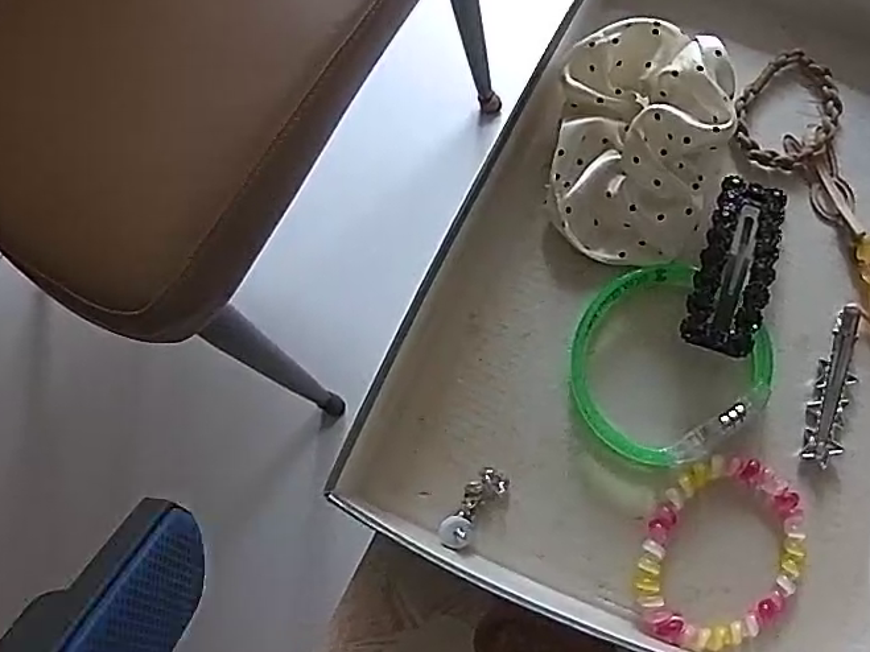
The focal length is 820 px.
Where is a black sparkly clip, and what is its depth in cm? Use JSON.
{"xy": [738, 261], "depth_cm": 30.6}
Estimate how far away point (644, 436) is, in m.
0.302
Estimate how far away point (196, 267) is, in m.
0.475
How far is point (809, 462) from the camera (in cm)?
29.7
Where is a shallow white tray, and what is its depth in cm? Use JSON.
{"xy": [466, 393], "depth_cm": 31.0}
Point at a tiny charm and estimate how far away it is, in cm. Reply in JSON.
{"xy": [489, 489], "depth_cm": 29.4}
